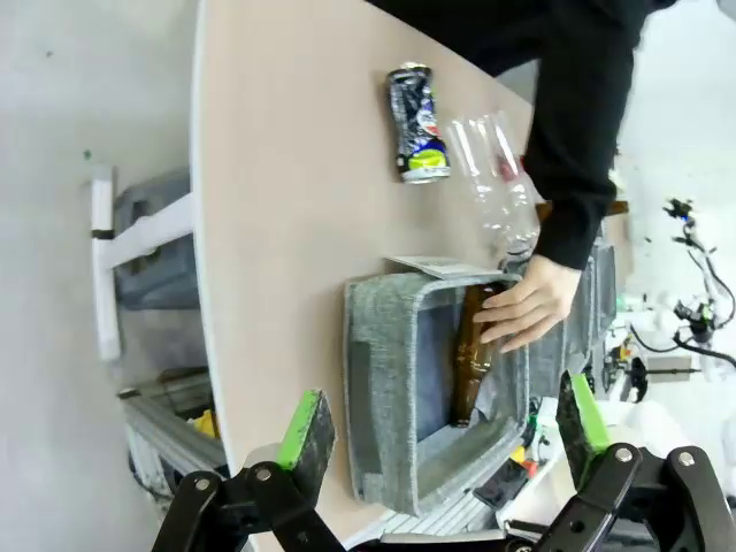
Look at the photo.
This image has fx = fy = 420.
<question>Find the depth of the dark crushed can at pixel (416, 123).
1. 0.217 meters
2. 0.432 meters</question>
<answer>2</answer>
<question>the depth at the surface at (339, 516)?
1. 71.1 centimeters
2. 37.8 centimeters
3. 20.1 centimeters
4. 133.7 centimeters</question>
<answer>2</answer>
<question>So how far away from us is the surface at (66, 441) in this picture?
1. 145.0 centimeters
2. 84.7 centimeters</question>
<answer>2</answer>
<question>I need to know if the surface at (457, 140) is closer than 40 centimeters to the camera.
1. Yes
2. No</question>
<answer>2</answer>
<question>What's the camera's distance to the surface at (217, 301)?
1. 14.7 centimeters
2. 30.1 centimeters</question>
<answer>2</answer>
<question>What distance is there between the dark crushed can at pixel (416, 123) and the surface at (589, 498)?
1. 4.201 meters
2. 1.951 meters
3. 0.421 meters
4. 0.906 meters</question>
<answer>3</answer>
